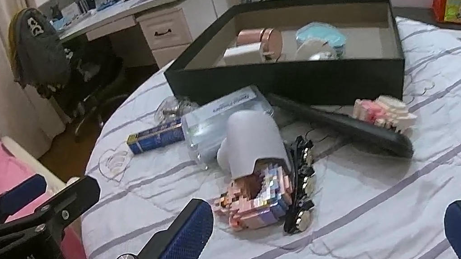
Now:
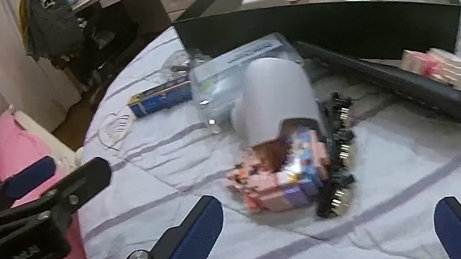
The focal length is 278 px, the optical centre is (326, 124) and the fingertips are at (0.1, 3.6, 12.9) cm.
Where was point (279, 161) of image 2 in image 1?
[254, 190]
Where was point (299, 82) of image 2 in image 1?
[270, 129]
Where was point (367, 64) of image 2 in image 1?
[324, 113]
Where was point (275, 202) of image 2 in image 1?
[252, 221]
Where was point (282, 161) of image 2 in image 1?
[257, 190]
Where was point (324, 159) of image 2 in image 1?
[289, 188]
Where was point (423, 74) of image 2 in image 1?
[368, 120]
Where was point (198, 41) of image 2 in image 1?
[186, 89]
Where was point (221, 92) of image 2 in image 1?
[208, 136]
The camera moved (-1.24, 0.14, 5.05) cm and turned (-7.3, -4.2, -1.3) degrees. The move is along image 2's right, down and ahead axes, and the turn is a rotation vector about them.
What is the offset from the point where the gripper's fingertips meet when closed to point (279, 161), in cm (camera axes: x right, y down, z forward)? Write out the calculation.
Same point in image 1: (254, 190)
Lens distortion: too large to triangulate
Depth by eye ~ 15.7 cm
Right of the camera = (x - centre x) * depth / focal length = (279 - 326) * 15.7 / 278 = -2.7 cm
Down from the camera = (y - centre y) * depth / focal length = (161 - 124) * 15.7 / 278 = 2.1 cm
From the fingertips = (right, down, depth) - fingertips = (-2.7, 2.1, 15.7) - (0.1, 3.6, 12.9) = (-2.8, -1.5, 2.8) cm
If I closed now, would that point be between the fingertips? no
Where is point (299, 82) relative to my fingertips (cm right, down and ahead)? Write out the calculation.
Same point in image 1: (270, 129)
Lens distortion: small
Corrected for the turn = (270, 129) rotated by (7.3, 4.2, 1.3) degrees = (291, 93)
Shift in y = 93 - 82 = 11 px
Pixels from centre = 93 - 124 = -31 px
Depth = (focal length * move down - pixels from centre * move ahead) / shift = (278 * 0.14 - (-31) * 5.05) / 11 = (38.92 - (-156.55)) / 11 = 195.47 / 11 = 17.8 cm
Right of the camera = (x - centre x) * depth / focal length = (299 - 326) * 17.8 / 278 = -1.7 cm
Down from the camera = (y - centre y) * depth / focal length = (82 - 124) * 17.8 / 278 = -2.7 cm
From the fingertips = (right, down, depth) - fingertips = (-1.7, -2.7, 17.8) - (0.1, 3.6, 12.9) = (-1.8, -6.3, 4.9) cm
If I closed now, would that point be between the fingertips? no
